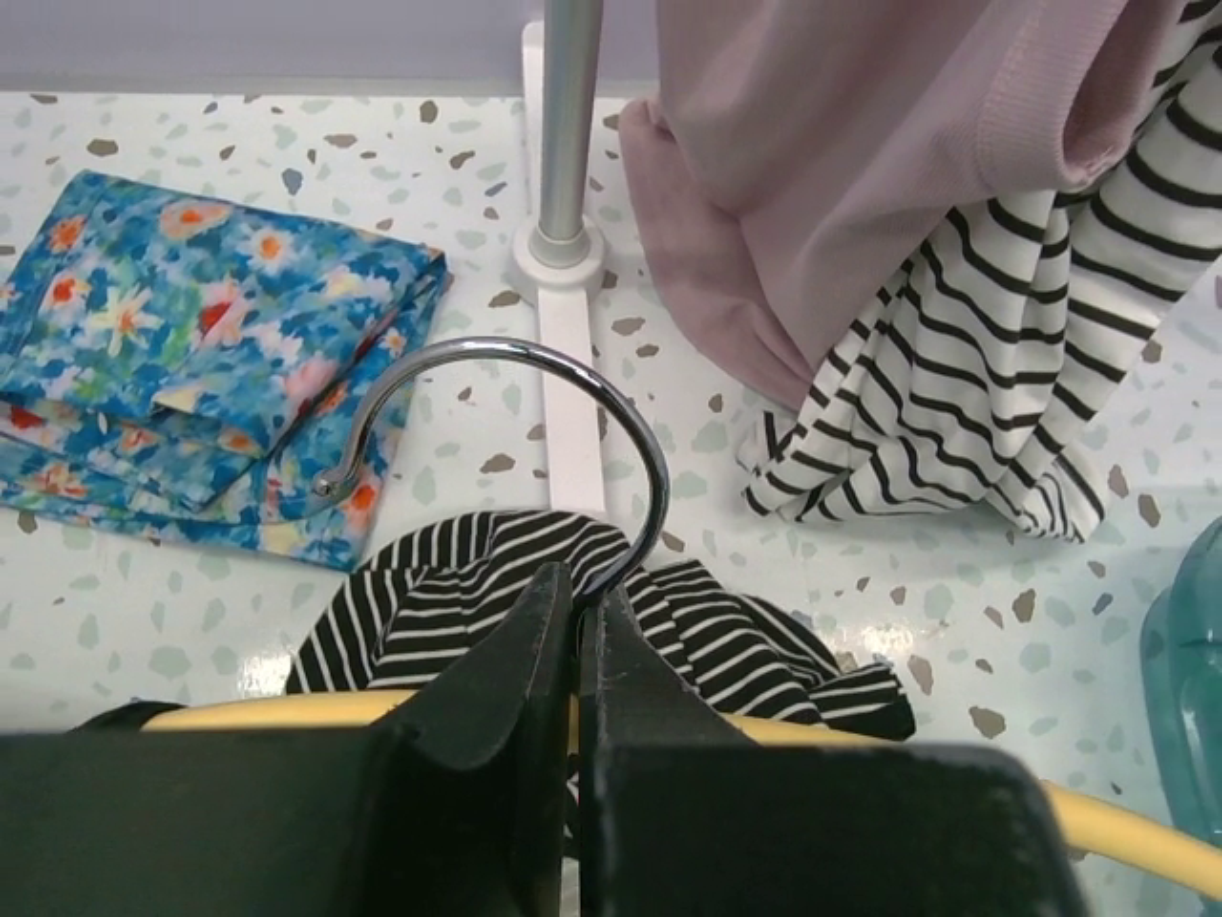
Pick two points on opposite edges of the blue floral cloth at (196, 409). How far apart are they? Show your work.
Physical size ≈ 18.7 cm
Edges: (170, 537), (238, 207)
Size in the image = √((238 - 170)² + (537 - 207)²) = 337 px
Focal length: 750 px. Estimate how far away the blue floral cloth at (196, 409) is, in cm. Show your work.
Depth = focal length × physical size / size in the image = 750 × 18.7 / 337 = 41.6 cm
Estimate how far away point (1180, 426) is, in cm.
46.1
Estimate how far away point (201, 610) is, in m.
0.377
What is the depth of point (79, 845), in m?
0.031
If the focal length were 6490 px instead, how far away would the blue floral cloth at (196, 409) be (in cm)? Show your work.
Depth = focal length × physical size / size in the image = 6490 × 18.7 / 337 = 360.1 cm
